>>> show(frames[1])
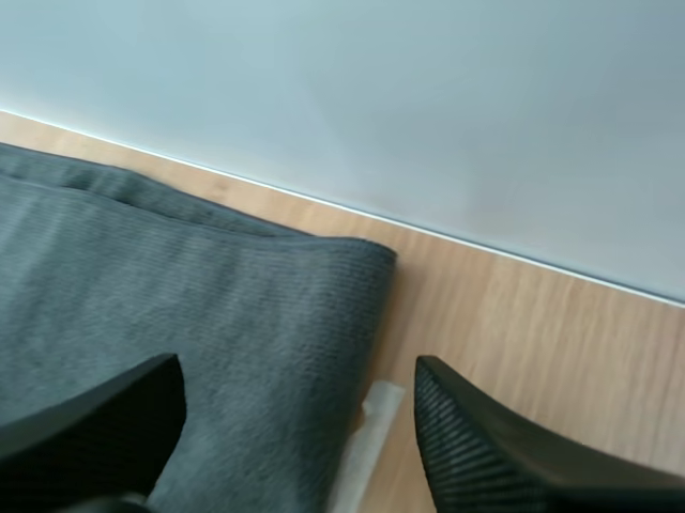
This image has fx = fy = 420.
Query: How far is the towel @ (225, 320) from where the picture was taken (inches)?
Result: 7.4 in
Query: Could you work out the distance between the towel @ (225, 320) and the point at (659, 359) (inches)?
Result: 6.6 in
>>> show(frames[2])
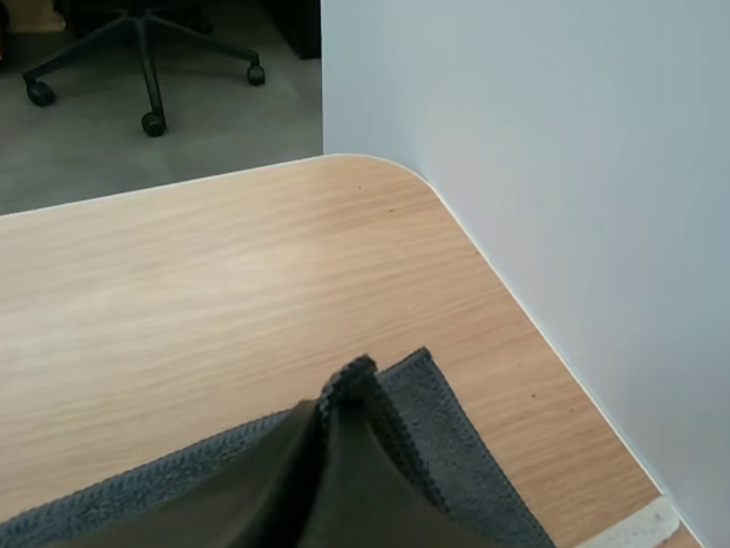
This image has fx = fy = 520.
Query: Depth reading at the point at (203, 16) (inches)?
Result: 69.0 in
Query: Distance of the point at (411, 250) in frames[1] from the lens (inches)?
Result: 6.8 in
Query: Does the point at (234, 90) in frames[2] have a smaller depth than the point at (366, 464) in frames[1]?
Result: no
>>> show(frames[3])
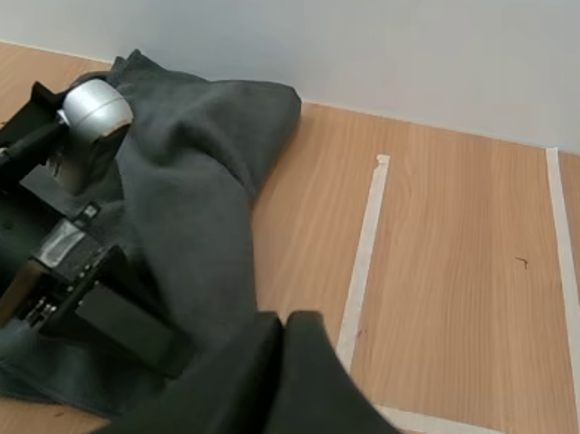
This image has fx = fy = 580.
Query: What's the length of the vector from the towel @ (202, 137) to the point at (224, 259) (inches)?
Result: 4.5 in
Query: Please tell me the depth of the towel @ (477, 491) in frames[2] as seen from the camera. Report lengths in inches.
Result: 6.4 in
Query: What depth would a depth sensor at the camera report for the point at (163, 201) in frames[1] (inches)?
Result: 8.9 in
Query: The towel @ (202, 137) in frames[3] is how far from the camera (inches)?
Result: 18.4 in
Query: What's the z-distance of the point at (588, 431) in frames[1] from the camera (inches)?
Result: 5.2 in
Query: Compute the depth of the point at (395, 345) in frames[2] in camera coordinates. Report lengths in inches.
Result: 8.0 in
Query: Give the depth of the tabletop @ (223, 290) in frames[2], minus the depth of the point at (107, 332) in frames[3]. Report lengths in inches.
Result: -3.0 in
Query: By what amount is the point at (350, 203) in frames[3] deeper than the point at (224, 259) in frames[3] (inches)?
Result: 3.3 in
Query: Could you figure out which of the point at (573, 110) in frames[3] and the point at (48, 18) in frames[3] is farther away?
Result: the point at (48, 18) in frames[3]
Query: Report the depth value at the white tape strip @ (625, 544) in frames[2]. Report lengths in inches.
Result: 6.2 in
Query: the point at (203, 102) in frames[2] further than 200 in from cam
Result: no
